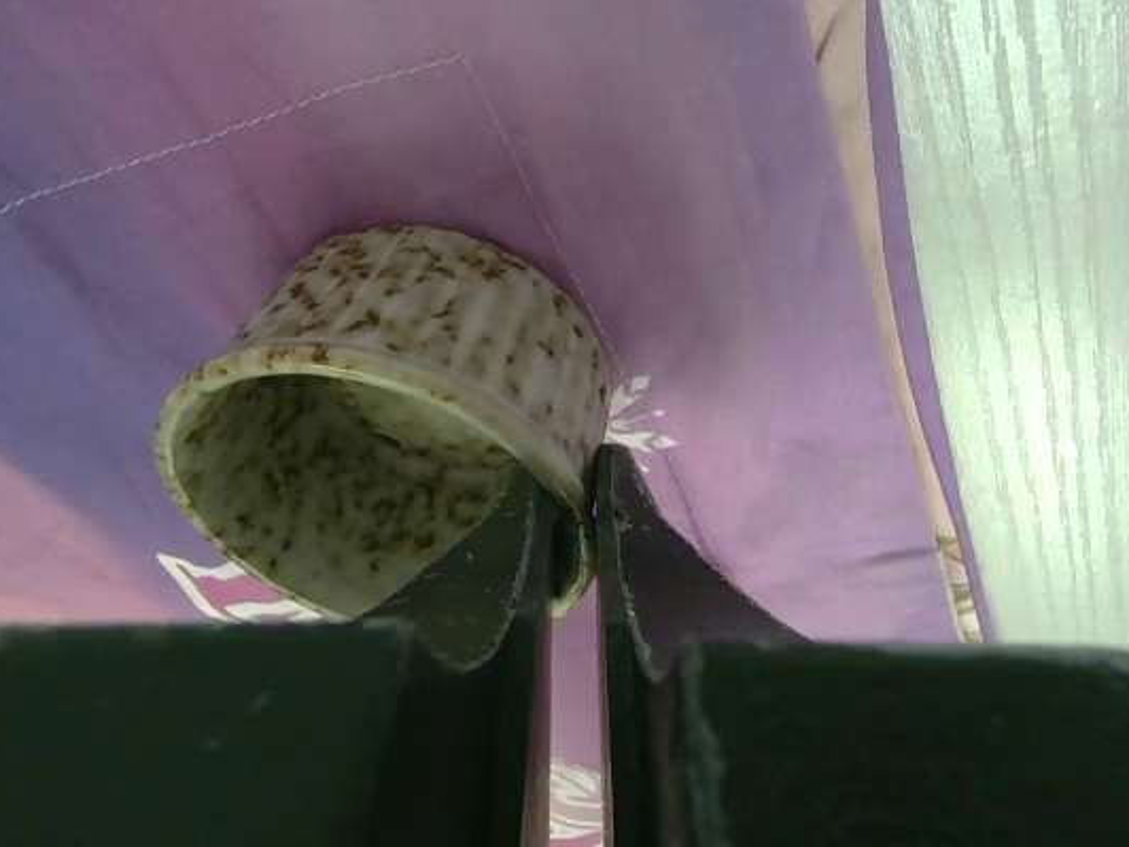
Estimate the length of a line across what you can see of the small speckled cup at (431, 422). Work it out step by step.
Physical span ≈ 6.8 cm
Opposite edges: (160, 422), (603, 422)
Span in the image = 603 - 160 = 443 px
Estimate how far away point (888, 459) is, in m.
0.160
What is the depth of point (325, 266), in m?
0.133
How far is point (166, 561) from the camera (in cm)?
22.2
